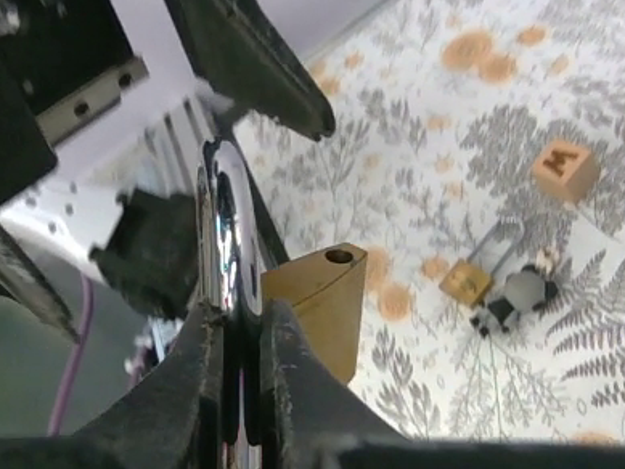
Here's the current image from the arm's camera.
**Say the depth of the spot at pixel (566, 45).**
57.1 cm

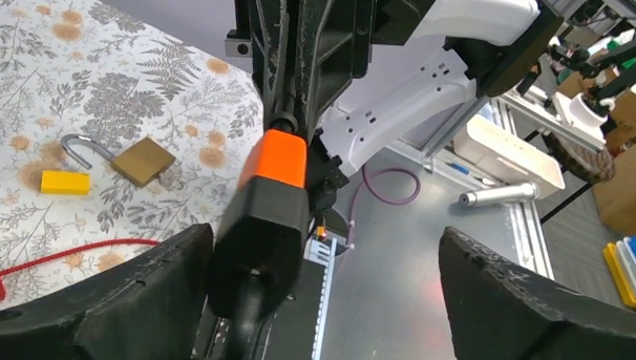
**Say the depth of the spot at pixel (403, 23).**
33.8 cm

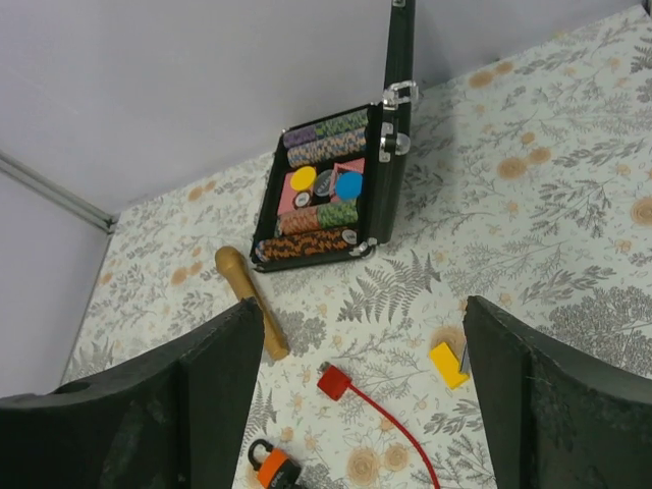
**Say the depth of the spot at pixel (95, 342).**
87.6 cm

